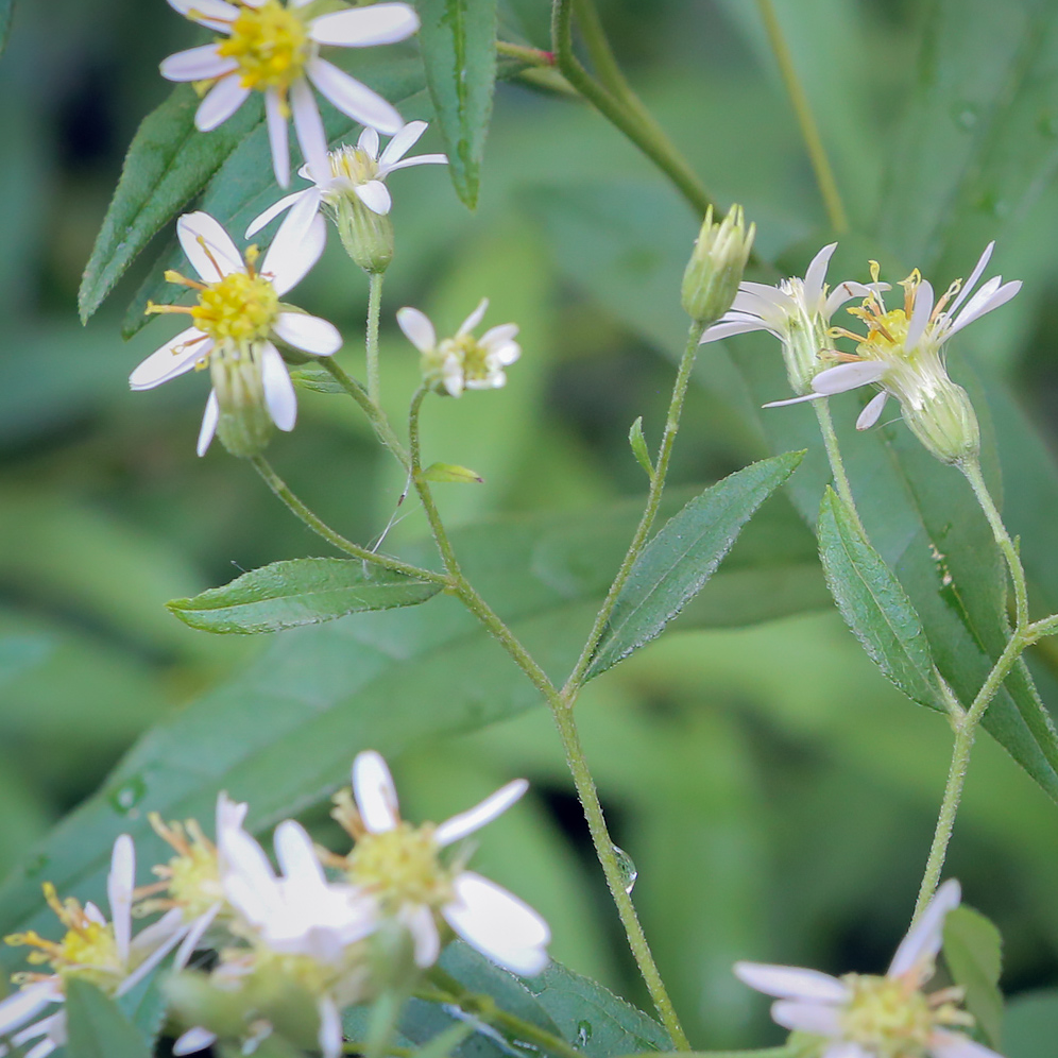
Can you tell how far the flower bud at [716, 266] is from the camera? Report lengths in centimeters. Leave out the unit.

13.9

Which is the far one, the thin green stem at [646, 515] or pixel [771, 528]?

pixel [771, 528]

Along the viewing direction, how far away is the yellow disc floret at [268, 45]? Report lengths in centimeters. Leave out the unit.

13.7

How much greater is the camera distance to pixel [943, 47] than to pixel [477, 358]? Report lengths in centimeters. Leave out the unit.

5.4

